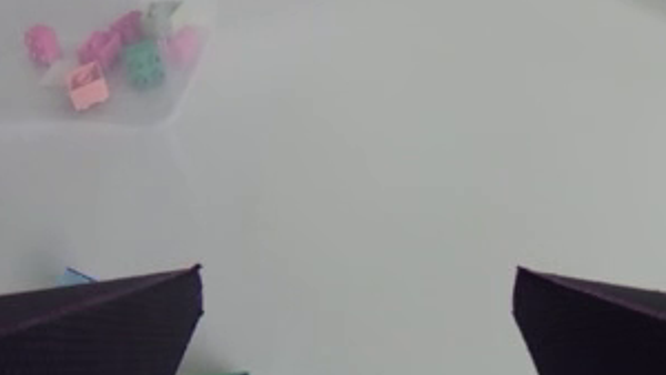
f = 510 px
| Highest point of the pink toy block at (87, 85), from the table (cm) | 5.6 |
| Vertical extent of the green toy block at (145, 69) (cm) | 7.1 |
